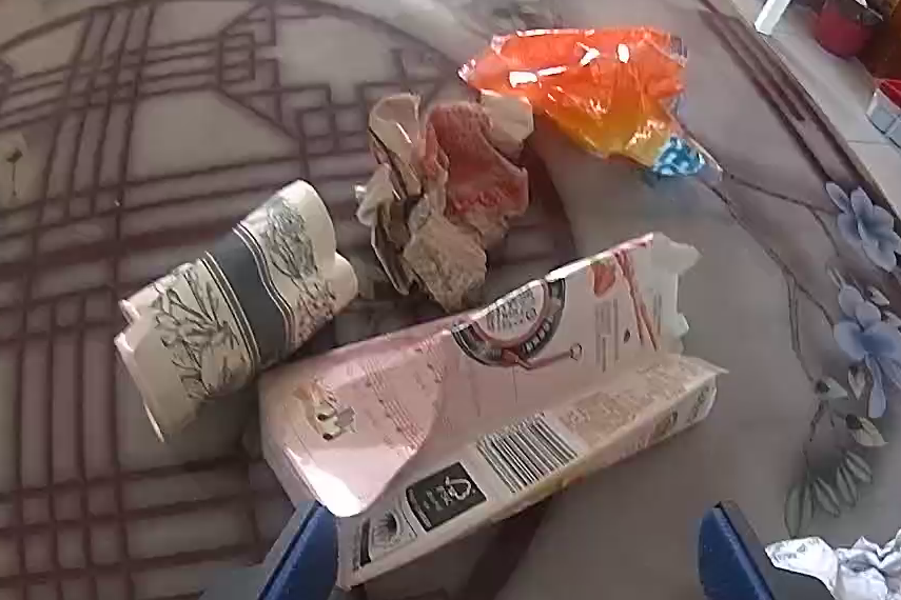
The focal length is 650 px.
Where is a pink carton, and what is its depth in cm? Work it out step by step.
Location: (477, 401)
Edge pixels: (466, 314), (536, 503)
Span in the image = √((536 − 466)² + (503 − 314)²) = 202 px
Physical span ≈ 5.9 cm
Distance = focal length × physical span ÷ span in the image = 650 × 5.9 ÷ 202 = 19.0 cm
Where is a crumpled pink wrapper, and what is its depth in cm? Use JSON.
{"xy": [446, 191], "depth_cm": 23.4}
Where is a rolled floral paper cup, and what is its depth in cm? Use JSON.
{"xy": [235, 306], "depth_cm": 17.7}
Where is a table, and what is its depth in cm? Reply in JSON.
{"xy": [98, 233], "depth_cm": 23.5}
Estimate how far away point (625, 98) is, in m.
0.28
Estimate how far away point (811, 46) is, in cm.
204.6
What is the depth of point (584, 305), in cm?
21.1
